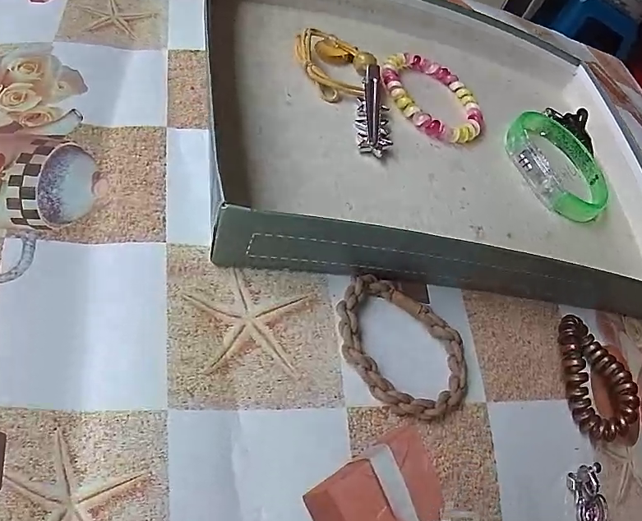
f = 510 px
Q: Which is nearer to us in this shot, point x=302, y=292 or point x=556, y=22? Answer in a sentence.
A: When point x=302, y=292 and point x=556, y=22 are compared by distance to the camera, the closer is point x=302, y=292.
